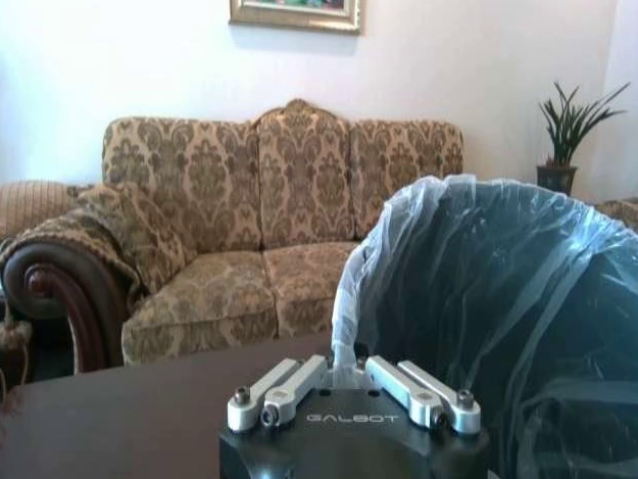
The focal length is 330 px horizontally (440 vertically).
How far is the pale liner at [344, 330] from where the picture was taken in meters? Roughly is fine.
0.2
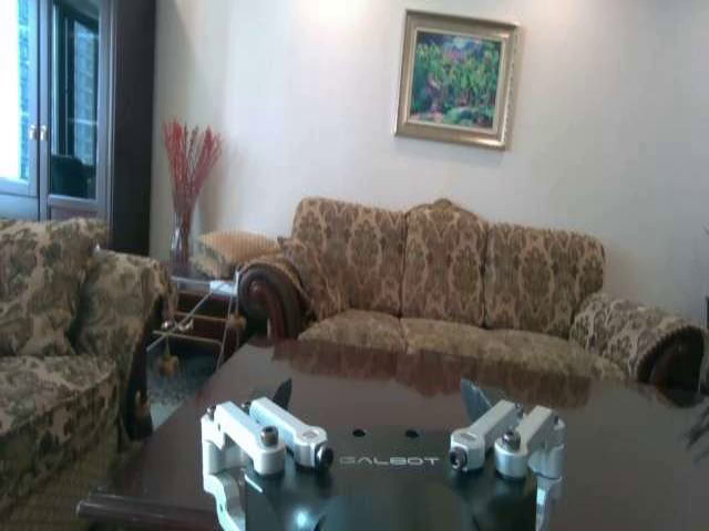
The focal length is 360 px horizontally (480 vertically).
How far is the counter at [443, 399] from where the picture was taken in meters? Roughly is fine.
1.0
